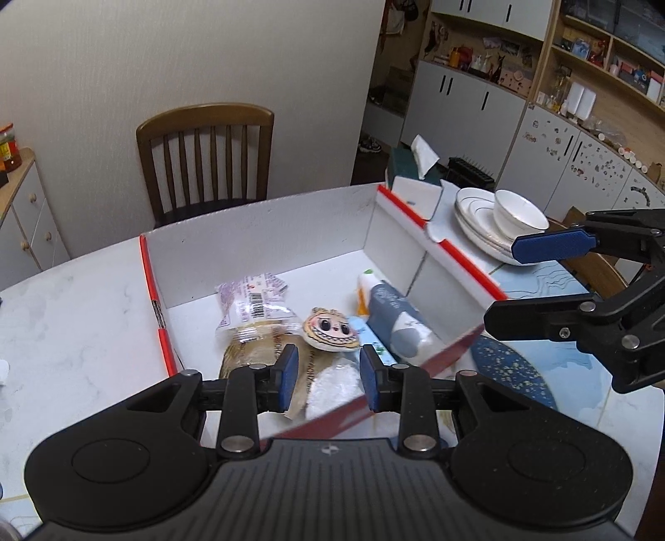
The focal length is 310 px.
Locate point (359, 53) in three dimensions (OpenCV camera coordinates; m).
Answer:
(0.123, -0.899, 1.010)

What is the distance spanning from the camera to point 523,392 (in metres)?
0.304

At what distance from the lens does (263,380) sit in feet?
0.358

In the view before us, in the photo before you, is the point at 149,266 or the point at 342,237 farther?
the point at 342,237

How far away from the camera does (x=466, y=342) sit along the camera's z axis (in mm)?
241

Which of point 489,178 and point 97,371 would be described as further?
point 489,178

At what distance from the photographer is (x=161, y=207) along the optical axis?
0.962 m

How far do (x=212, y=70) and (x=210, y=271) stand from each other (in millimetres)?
836

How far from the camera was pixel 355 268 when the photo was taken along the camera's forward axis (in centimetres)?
41.4

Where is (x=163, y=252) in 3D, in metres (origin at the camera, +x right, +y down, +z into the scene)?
(-0.161, -0.024, 0.274)

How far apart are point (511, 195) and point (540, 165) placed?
1.648 meters

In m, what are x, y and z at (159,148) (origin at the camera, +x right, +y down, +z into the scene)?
(-0.552, -0.422, 0.849)

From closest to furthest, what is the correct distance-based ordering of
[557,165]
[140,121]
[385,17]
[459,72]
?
1. [140,121]
2. [557,165]
3. [459,72]
4. [385,17]

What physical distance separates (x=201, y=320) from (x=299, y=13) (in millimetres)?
1060

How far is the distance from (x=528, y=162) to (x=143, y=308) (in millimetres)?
2226

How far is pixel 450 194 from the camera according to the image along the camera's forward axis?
0.630 metres

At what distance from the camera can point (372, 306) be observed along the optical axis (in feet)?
0.989

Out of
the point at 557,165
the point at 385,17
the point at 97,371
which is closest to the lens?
the point at 97,371

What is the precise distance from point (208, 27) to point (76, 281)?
84.3 centimetres

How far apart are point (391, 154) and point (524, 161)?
68.86 inches

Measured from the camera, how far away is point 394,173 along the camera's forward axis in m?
0.495

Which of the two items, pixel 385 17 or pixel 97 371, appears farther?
pixel 385 17

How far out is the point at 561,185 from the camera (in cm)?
153.0
